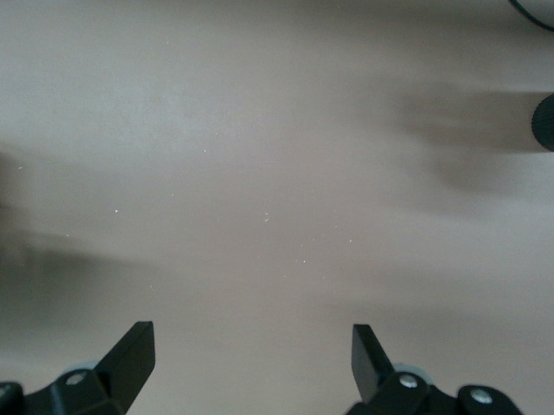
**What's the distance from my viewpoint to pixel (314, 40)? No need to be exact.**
It's roughly 55 cm from the lens.

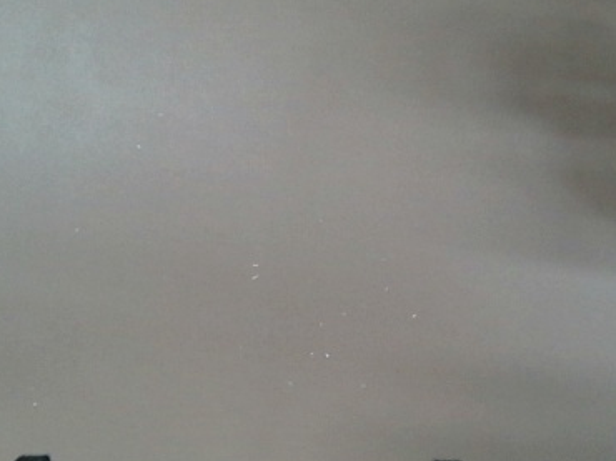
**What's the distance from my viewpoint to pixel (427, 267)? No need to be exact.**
It's roughly 58 cm from the lens.

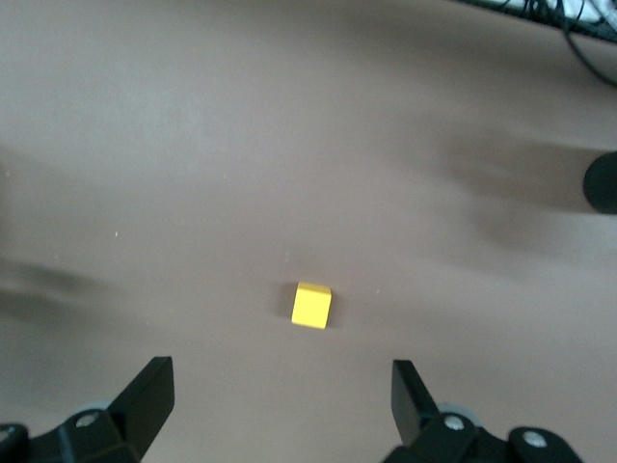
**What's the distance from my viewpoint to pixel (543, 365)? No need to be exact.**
It's roughly 58 cm from the lens.

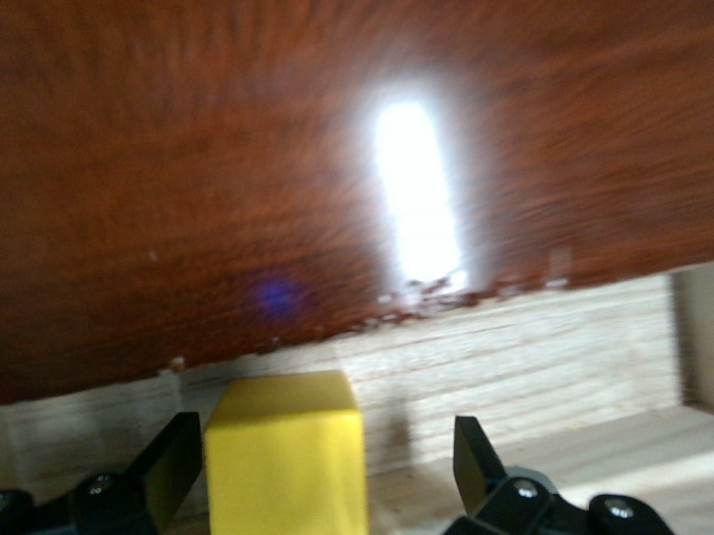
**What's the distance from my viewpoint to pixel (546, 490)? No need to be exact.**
It's roughly 10 cm from the lens.

